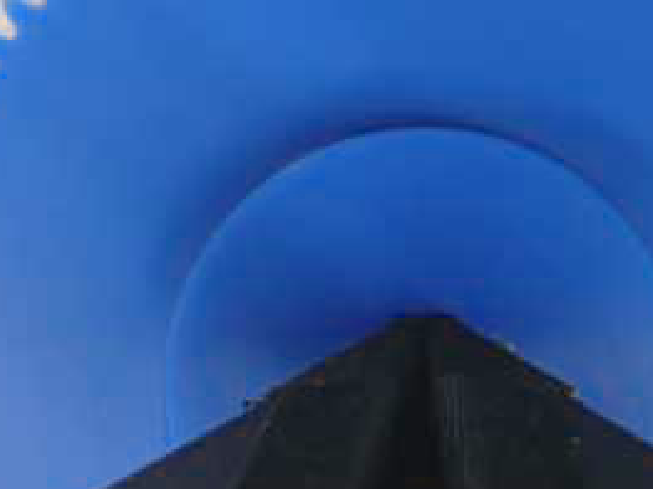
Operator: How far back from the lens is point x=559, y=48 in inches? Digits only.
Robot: 7.0
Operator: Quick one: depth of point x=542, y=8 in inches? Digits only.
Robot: 7.0
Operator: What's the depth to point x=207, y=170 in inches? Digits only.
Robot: 7.1
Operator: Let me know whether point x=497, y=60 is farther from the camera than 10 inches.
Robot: No
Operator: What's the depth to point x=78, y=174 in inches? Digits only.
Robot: 7.2
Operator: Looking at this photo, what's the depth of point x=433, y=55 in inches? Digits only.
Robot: 7.0
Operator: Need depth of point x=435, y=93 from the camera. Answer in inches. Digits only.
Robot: 6.9
